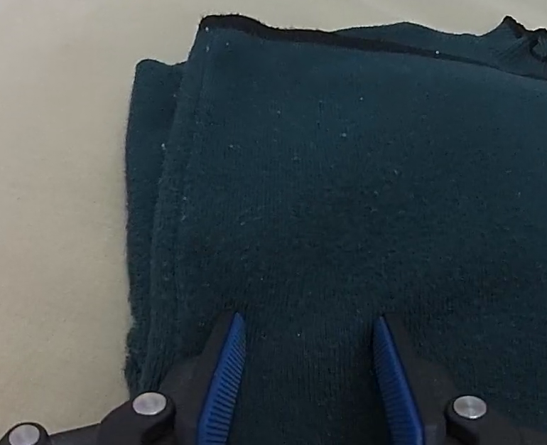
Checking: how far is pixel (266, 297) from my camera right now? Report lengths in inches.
4.6 in
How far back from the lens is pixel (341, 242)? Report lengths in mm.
127 mm
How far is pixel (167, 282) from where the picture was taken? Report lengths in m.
0.118 m
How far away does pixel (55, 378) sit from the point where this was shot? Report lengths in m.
0.113 m
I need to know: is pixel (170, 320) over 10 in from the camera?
no
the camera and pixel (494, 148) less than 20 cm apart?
yes
